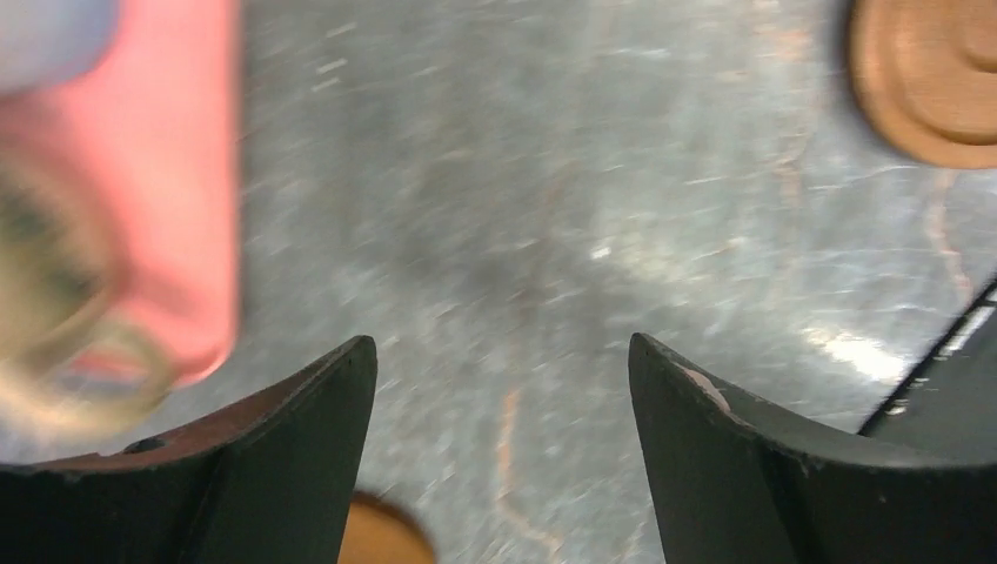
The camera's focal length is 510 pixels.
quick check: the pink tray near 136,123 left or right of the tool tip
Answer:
Left.
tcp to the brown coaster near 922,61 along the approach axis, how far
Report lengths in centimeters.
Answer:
9.5 centimeters.
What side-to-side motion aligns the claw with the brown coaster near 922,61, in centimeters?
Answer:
15.2 centimeters to the right.
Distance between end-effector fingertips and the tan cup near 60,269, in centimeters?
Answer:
15.7 centimeters.
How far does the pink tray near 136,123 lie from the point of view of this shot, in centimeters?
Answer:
20.4 centimeters.
